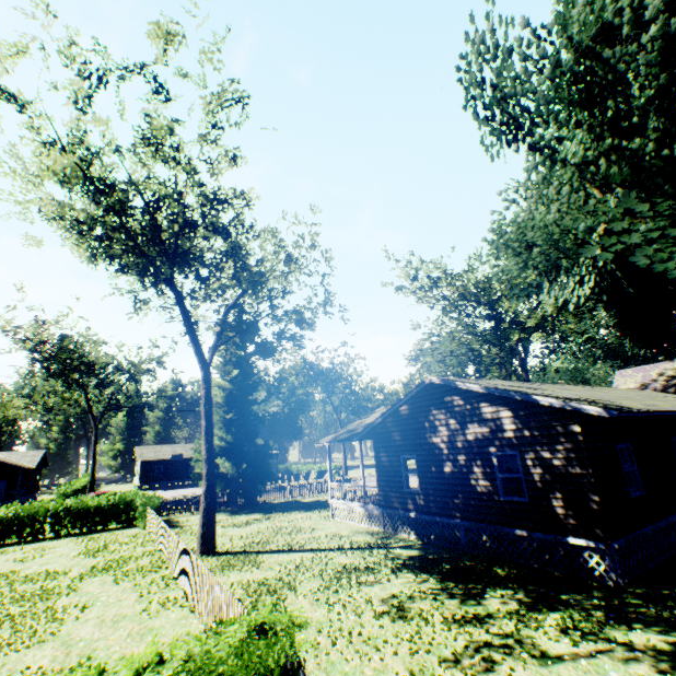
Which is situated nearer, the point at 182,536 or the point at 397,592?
the point at 397,592

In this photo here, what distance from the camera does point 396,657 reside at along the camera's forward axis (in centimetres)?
690

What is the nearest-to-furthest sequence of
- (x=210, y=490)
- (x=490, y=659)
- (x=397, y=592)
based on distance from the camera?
(x=490, y=659), (x=397, y=592), (x=210, y=490)

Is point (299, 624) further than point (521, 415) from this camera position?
No

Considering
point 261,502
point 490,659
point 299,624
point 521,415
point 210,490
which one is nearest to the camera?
point 299,624

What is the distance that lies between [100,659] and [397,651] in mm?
6497

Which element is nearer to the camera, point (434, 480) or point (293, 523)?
point (434, 480)

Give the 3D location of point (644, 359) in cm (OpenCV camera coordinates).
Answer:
(6478, 466, 7373)

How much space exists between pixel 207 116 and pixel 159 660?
59.3ft

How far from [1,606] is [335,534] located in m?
12.3

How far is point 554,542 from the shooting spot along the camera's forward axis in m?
10.7

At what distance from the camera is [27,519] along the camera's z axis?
21427 mm

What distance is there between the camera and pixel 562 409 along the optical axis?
1081 cm

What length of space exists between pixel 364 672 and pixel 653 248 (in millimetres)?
15648

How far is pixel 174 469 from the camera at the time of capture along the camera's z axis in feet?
181

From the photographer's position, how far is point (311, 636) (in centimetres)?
795

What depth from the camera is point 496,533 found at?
484 inches

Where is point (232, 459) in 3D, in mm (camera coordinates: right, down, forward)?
(-8781, 10194, 29017)

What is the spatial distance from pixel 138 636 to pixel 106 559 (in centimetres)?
934

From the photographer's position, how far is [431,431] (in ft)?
49.9

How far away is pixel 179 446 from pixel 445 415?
5723cm

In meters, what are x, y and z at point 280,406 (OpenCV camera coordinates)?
(-12.44, 14.93, 75.54)

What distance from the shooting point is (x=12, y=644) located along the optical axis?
852 centimetres
